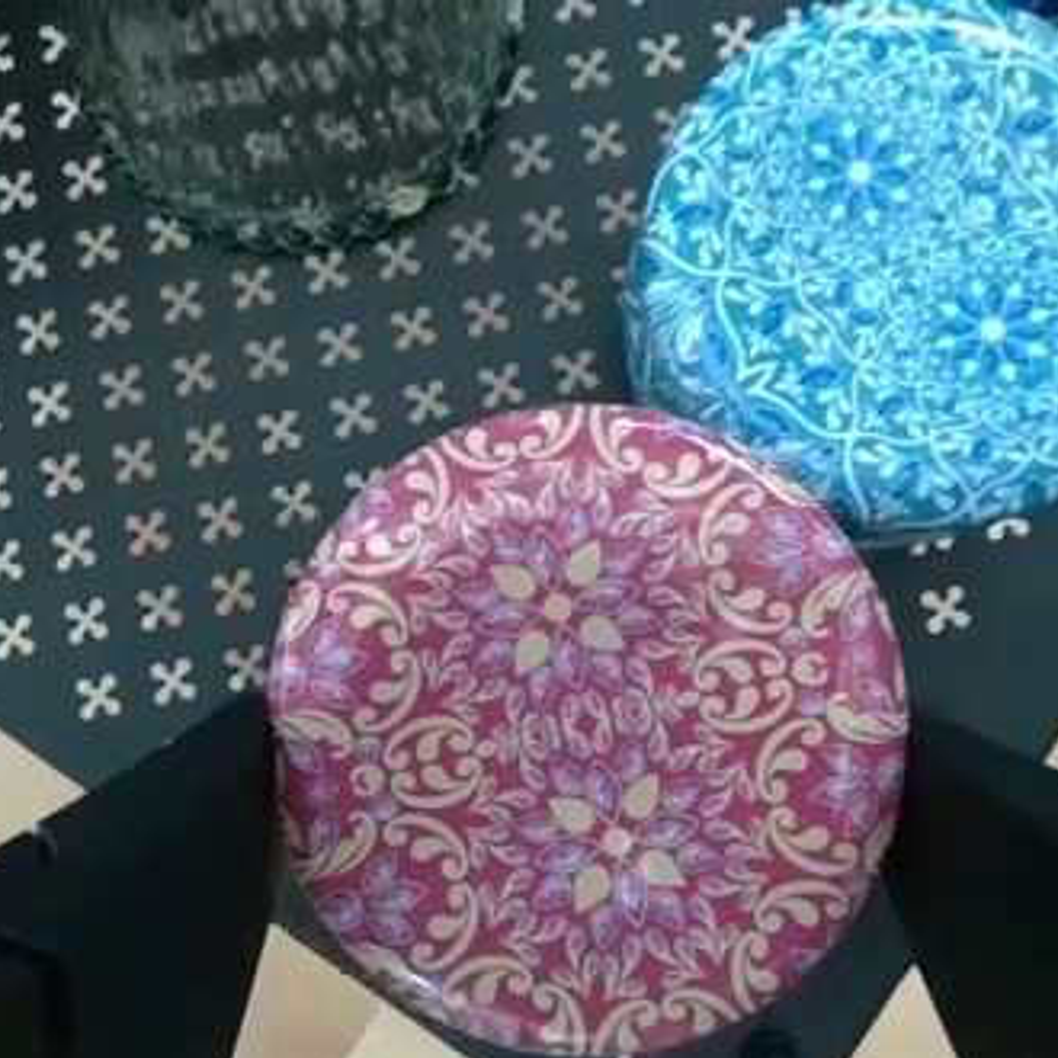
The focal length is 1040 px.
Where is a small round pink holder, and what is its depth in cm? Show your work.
Location: (591, 687)
Opposite edges: (559, 407), (622, 1055)
Span in the image = sqrt((622 - 559)**2 + (1055 - 407)**2) = 651 px
Actual span ~ 6.1 cm
Distance = focal length * actual span / span in the image = 1040 * 6.1 / 651 = 9.7 cm
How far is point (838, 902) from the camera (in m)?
0.096
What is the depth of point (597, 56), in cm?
15.9
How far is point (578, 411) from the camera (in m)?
0.100
